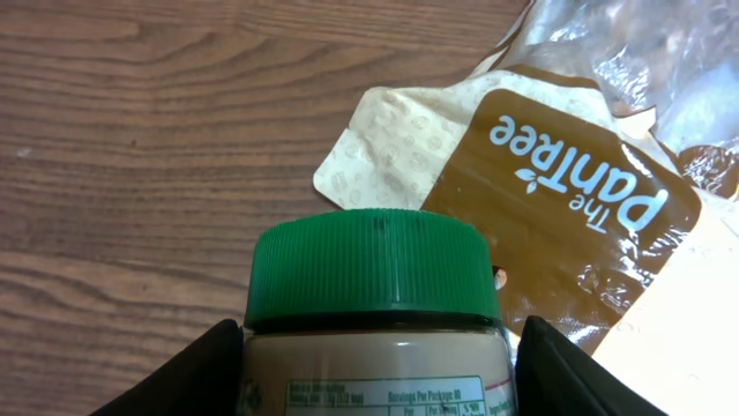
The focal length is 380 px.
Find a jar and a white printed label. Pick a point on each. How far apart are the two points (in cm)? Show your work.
Jar: pixel (375, 341), depth ≈ 6.7 cm
White printed label: pixel (457, 396), depth ≈ 6.6 cm
Gap across the image ≈ 1.8 cm
Depth gap = 6.7 − 6.6 = 0.1 cm
Total distance = √(gap across the image² + depth gap²) = √(1.8² + 0.1²) = 1.8 cm
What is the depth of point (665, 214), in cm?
10.6
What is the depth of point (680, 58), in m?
0.151
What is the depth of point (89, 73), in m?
0.178
